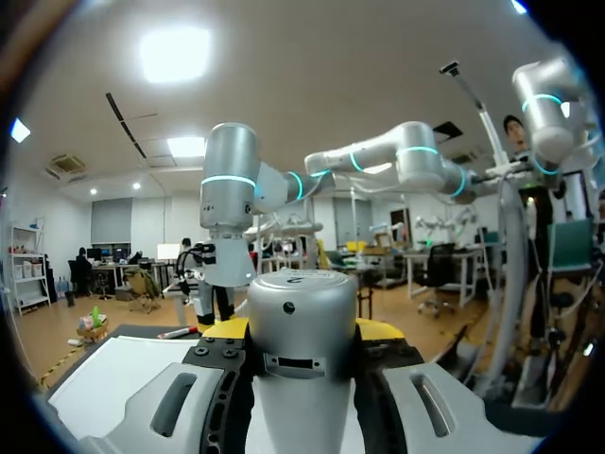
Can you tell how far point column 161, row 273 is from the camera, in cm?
Somewhere near 351.7 cm.
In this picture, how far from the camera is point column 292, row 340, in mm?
70 mm, roughly.
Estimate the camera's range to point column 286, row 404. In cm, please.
6.5 cm.
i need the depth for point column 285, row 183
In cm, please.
46.9 cm, roughly.
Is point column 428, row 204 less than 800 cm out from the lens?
Yep
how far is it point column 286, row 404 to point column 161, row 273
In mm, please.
Somewhere around 4793 mm.
